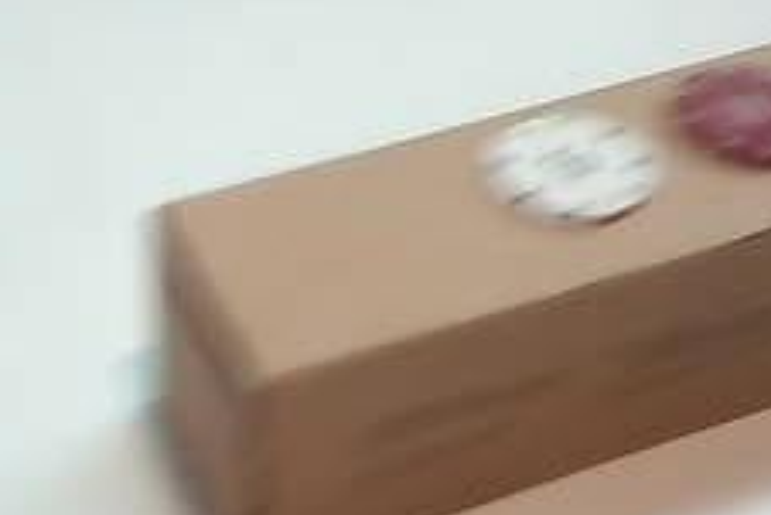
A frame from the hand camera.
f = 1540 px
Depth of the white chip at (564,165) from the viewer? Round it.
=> 15 inches
